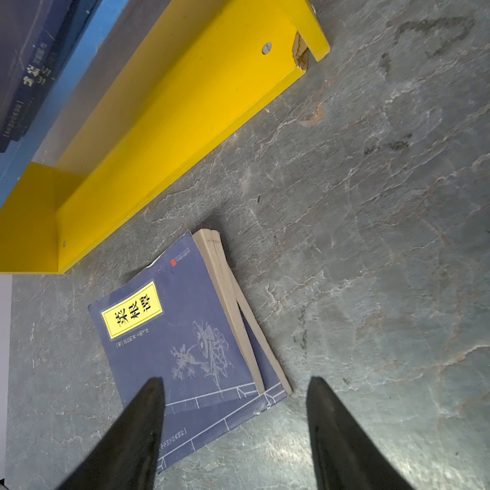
<question>If the camera rolled a half turn around its lens axis, which side of the image would the top navy book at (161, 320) be on, left or right?</question>
<answer>right</answer>
<question>If the top navy book were shoved to the right across the picture, would it head toward the edge or the middle?</question>
<answer>the middle</answer>
